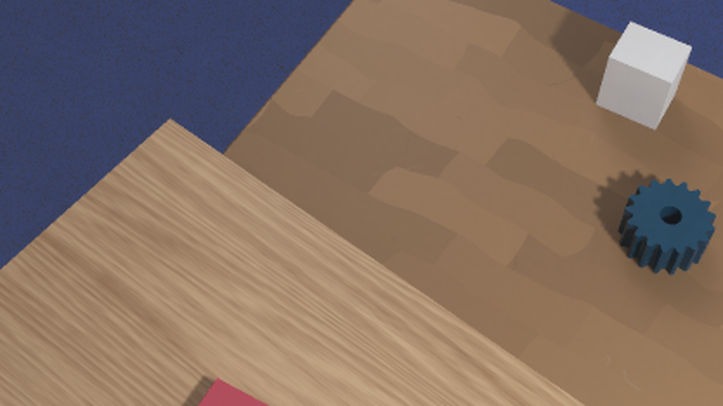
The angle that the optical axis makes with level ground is 56°.
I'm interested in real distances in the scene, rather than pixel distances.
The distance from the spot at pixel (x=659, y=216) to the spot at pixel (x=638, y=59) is 0.099 m.
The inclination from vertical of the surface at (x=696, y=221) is 90°.
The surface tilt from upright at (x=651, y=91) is 0°.
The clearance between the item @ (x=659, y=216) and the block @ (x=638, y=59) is 0.053 m.
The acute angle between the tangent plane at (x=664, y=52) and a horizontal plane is 0°.
